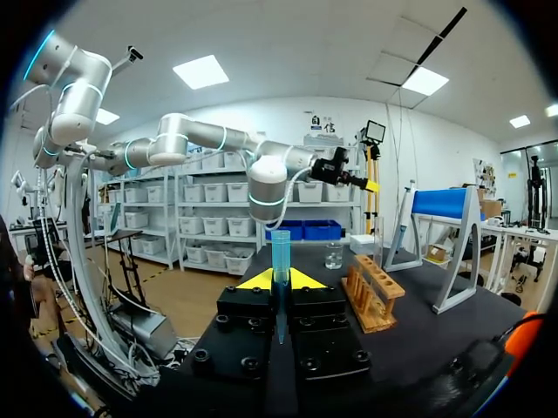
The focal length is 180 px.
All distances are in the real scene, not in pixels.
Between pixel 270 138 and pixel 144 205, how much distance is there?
218.7cm

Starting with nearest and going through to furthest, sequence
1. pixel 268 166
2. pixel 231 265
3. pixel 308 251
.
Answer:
pixel 268 166 < pixel 308 251 < pixel 231 265

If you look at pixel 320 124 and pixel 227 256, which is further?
pixel 320 124

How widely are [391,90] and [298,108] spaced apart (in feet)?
4.96

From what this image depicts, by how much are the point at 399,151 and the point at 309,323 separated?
315.5 centimetres

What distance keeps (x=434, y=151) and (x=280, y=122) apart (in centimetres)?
281.2

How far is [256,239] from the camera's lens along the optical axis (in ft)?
6.92

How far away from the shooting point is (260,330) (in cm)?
6.7

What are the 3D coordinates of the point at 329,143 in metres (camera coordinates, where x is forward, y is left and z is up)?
(2.511, -0.672, 0.875)

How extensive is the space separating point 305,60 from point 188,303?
2.96 meters

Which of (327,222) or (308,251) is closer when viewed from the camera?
(308,251)

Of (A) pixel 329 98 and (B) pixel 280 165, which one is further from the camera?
(A) pixel 329 98

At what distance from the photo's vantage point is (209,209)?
8.590 ft

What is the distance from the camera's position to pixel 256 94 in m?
2.51

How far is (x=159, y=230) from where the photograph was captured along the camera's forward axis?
2.47 metres

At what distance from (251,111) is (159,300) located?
2.86m

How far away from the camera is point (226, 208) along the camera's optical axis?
2592 mm

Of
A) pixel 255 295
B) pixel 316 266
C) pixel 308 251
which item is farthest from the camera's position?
pixel 308 251

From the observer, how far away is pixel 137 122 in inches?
106.09

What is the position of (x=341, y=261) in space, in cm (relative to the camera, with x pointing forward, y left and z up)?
(61.2, -20.9, -20.8)

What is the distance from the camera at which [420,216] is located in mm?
2029

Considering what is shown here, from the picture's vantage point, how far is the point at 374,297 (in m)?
0.35

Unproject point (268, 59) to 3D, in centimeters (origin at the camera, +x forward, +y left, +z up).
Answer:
(169.5, 16.4, 171.7)
